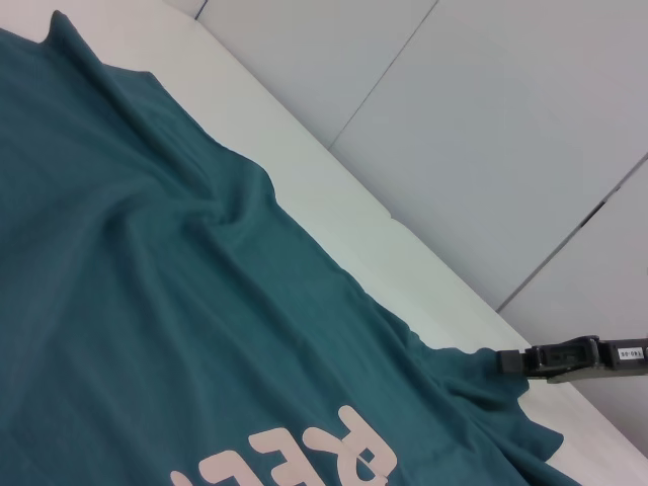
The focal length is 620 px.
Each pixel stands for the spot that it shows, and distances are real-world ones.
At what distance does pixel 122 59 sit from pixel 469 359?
1.598 ft

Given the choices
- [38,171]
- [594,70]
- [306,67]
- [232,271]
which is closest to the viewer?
[38,171]

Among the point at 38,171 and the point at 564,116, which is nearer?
the point at 38,171

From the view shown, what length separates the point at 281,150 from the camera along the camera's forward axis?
2.684 feet

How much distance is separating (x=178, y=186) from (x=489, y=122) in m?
0.55

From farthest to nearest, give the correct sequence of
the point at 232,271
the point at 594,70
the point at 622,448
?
1. the point at 594,70
2. the point at 622,448
3. the point at 232,271

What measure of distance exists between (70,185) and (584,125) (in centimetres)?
68.3

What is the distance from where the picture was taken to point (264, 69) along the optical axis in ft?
3.58

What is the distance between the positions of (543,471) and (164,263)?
0.32 metres

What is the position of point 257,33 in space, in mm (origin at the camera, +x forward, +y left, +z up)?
(1098, 105, 378)

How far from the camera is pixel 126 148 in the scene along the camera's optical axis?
49.2 centimetres

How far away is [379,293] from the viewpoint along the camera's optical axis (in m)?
0.62

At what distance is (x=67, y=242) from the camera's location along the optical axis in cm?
32.6

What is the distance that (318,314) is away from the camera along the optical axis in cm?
47.5

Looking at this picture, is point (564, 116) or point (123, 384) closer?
point (123, 384)

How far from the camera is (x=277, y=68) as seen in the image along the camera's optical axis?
1.08m

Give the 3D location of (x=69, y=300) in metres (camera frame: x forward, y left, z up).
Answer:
(0.311, 0.124, -0.027)

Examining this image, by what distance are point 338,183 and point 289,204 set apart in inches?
8.90

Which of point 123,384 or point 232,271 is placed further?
point 232,271

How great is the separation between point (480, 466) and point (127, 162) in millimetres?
345

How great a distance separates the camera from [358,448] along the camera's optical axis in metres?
0.37

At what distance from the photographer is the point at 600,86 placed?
820 millimetres

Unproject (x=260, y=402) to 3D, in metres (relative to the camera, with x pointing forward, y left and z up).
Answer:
(0.343, 0.031, -0.086)
